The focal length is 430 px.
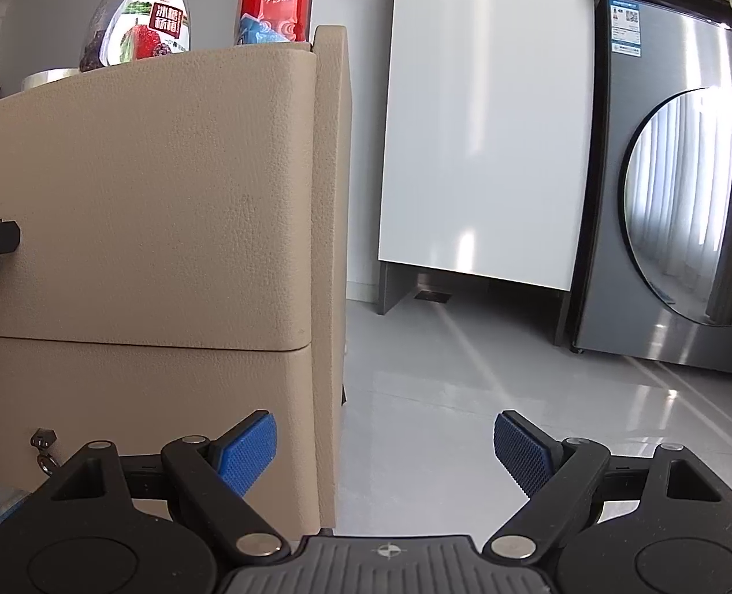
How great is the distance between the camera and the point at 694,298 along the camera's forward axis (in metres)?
0.727

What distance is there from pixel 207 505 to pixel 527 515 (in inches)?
2.16

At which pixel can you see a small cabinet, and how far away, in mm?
(112, 347), 227 mm

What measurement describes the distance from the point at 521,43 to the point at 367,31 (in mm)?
426

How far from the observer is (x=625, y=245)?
0.764 meters

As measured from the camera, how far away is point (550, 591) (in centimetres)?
4.3

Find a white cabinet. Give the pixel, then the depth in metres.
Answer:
[488, 122], 0.855 metres

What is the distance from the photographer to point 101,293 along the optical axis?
0.703ft

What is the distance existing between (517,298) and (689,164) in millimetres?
628

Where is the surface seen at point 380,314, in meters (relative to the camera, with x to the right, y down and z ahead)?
(0.037, 0.045, 1.126)

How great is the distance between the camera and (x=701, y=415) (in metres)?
0.634

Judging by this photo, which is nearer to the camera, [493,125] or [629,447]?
[629,447]

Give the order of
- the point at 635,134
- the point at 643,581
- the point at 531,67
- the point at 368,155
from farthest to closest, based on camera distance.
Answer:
the point at 368,155 > the point at 531,67 > the point at 635,134 > the point at 643,581

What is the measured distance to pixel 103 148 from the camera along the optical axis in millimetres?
191

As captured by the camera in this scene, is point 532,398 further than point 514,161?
No

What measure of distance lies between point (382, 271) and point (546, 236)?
41.7 centimetres

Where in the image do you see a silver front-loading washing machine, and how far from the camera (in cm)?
(701, 197), 66.6 cm

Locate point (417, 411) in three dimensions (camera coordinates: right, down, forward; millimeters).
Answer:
(86, 193, 705)

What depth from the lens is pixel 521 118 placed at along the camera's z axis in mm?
821

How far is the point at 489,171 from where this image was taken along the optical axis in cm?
88.6
